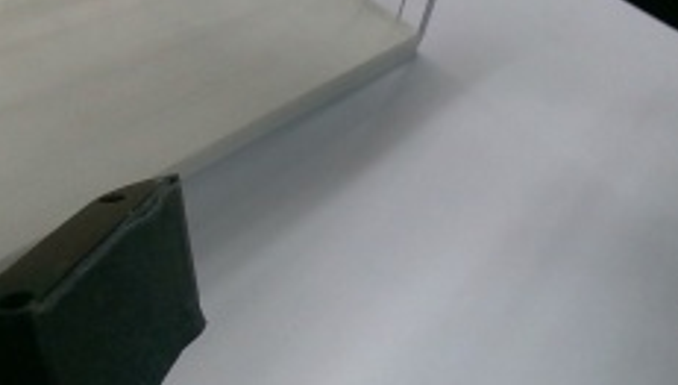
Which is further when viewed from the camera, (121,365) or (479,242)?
(479,242)

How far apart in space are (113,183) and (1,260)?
0.166ft

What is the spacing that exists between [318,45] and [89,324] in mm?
303

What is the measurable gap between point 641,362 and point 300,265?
0.160 m

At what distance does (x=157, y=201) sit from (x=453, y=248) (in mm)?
221

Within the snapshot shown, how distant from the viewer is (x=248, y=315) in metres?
0.253

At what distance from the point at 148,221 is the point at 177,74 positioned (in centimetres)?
24.4

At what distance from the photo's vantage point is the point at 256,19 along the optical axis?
368 mm

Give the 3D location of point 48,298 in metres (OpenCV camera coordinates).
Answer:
(-0.031, 0.011, 0.070)

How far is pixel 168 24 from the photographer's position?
346mm

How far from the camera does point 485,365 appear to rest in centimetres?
25.7

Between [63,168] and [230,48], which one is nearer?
[63,168]

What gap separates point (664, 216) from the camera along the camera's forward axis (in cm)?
34.7

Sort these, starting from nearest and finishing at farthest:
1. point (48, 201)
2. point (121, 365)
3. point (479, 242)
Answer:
point (121, 365)
point (48, 201)
point (479, 242)

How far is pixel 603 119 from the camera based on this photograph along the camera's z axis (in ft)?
1.312

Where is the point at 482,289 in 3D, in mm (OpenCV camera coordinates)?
(66, 44, 285)

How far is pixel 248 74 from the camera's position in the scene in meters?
0.332

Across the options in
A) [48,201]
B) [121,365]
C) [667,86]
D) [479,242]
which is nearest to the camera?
[121,365]

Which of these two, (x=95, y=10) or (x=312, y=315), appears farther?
(x=95, y=10)

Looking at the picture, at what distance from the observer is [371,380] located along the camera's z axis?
243 millimetres

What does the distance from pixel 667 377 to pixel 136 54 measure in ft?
0.961

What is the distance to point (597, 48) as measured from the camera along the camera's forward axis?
0.463 meters

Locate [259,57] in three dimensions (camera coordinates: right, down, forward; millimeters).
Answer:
(-40, -70, 344)
